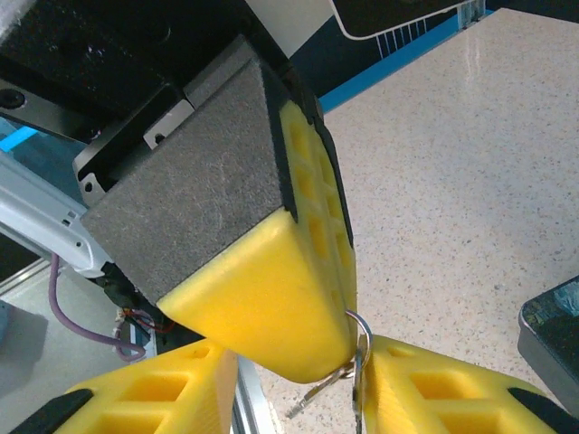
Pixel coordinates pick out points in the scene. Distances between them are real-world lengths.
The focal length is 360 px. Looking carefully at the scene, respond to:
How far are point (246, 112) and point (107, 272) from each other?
394 mm

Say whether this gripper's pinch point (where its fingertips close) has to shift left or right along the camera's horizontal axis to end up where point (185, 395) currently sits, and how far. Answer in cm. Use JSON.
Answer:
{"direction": "left", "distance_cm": 2.0}

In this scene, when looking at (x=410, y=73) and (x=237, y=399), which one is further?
(x=410, y=73)

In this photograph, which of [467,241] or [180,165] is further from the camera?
[467,241]

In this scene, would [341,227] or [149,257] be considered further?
[341,227]

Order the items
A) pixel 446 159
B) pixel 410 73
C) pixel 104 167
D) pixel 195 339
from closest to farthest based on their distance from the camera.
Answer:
1. pixel 104 167
2. pixel 195 339
3. pixel 446 159
4. pixel 410 73

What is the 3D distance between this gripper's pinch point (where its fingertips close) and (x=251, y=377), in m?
0.361

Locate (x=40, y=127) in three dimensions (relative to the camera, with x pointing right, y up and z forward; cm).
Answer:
(-6.7, 2.5, 9.3)

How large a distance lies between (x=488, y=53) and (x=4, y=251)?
1.016 meters

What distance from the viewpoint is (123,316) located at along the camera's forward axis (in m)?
0.476

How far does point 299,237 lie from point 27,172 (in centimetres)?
40.4

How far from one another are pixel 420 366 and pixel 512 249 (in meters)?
0.389

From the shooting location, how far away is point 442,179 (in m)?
0.489

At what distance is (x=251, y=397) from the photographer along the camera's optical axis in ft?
1.319

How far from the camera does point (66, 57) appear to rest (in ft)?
0.247

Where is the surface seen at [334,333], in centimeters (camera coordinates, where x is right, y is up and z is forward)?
(0.9, -2.4, 7.4)

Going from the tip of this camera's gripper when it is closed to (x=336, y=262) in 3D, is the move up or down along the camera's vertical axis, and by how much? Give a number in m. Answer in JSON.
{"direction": "up", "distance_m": 0.025}

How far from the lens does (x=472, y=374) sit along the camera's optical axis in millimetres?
67

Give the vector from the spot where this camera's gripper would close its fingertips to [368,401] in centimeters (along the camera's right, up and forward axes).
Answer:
(1.7, -0.8, -1.1)

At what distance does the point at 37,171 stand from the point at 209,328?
28.79 inches

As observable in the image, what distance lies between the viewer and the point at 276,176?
0.066 meters

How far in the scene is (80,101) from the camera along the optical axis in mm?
92

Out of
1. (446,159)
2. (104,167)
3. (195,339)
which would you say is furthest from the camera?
(446,159)

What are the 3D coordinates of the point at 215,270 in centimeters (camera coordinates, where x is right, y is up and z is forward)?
(-1.4, -0.9, 6.7)

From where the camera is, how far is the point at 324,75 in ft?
2.440

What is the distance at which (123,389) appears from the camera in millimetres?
65
